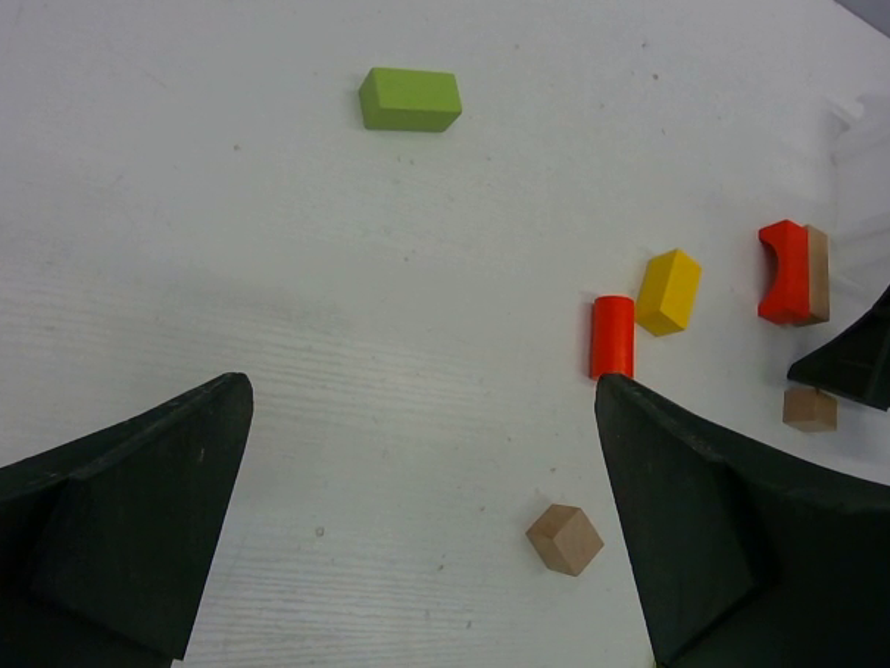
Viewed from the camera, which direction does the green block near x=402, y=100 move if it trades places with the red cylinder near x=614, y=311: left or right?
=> right
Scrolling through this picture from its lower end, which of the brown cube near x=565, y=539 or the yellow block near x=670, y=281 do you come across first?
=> the brown cube
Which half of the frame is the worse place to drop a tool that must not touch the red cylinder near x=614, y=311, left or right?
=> right
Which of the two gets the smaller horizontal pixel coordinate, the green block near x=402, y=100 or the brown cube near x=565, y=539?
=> the green block
